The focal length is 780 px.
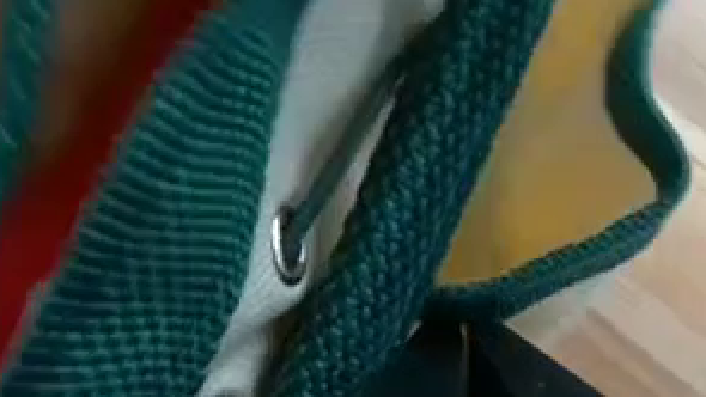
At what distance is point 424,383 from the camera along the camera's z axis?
0.265 feet

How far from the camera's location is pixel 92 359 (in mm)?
103

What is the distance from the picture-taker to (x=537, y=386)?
0.263 feet

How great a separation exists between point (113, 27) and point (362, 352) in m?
0.131

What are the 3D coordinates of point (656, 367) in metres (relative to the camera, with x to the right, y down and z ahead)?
(0.079, 0.044, 0.196)

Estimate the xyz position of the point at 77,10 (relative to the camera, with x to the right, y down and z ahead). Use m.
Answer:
(-0.067, -0.046, 0.195)

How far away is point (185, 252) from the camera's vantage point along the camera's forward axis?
0.107 m

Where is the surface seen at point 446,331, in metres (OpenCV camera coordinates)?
(0.012, 0.017, 0.099)

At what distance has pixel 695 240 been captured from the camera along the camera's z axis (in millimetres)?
202

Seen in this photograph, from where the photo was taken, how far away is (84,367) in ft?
0.336

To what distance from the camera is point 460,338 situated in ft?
0.314

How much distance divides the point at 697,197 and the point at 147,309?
0.158 m

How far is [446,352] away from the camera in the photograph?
0.091 m

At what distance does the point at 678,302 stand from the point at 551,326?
0.035 metres

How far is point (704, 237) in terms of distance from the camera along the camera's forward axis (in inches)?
7.98
